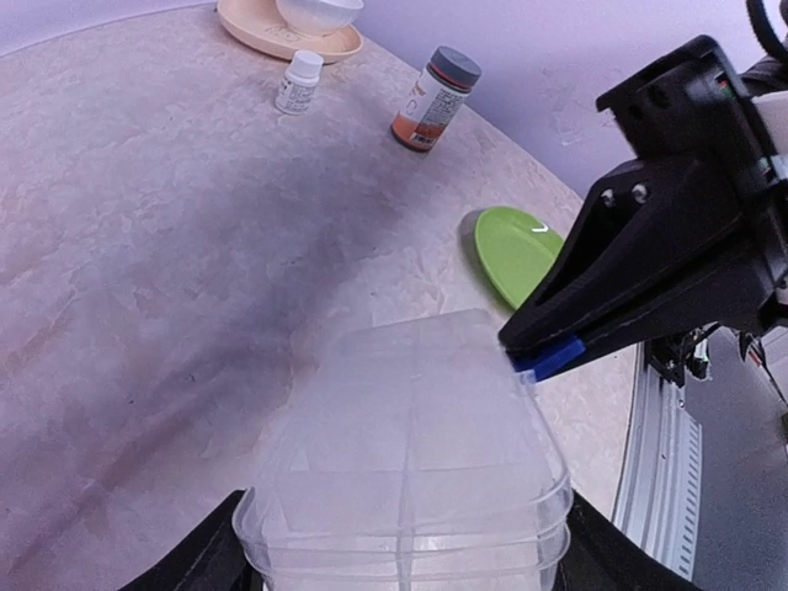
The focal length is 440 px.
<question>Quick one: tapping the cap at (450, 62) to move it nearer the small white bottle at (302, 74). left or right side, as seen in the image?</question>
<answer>right</answer>
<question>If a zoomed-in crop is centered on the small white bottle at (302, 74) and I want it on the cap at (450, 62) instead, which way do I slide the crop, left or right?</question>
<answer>right</answer>
